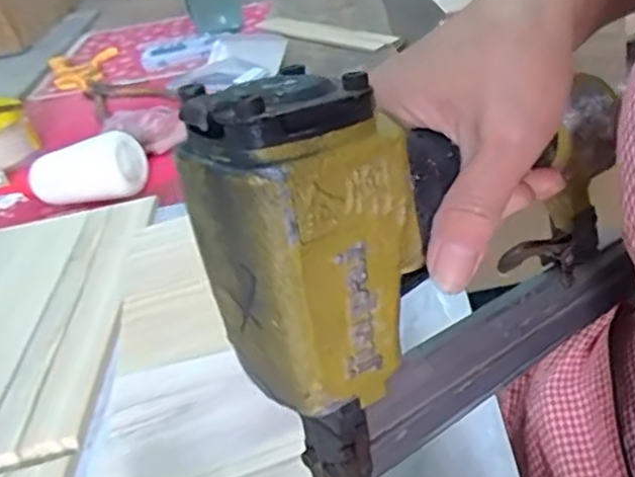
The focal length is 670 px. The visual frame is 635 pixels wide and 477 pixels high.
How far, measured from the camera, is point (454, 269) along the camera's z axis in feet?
0.771

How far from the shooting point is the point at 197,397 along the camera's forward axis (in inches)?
13.80

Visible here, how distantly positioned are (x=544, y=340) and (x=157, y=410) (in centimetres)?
18.9

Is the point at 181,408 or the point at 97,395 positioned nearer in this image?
the point at 181,408

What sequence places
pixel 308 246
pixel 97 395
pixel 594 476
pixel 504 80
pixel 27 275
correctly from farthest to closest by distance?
pixel 27 275 > pixel 97 395 > pixel 594 476 > pixel 504 80 > pixel 308 246

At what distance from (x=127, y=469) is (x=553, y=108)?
24.3cm

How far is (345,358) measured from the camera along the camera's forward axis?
0.216 metres

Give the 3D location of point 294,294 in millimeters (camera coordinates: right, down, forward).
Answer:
(-5, 16, 199)

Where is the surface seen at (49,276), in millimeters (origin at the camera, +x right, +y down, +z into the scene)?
(-202, 27, 580)

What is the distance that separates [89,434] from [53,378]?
0.191 ft

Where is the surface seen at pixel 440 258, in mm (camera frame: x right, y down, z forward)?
(45, 7, 236)

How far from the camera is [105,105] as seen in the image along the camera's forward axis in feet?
3.095

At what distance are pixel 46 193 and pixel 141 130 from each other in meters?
0.120

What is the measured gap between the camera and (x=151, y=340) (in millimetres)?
396

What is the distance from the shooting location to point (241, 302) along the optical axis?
21.5cm

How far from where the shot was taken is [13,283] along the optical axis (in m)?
0.587

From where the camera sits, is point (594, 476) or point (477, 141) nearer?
point (477, 141)

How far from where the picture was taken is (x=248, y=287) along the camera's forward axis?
0.206 m

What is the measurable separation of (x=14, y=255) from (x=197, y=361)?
1.029 feet

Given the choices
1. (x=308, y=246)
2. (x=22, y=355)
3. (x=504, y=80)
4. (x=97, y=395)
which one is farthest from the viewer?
(x=22, y=355)

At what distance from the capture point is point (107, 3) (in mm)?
1439

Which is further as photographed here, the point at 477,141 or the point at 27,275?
the point at 27,275

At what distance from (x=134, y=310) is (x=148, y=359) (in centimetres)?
4.7
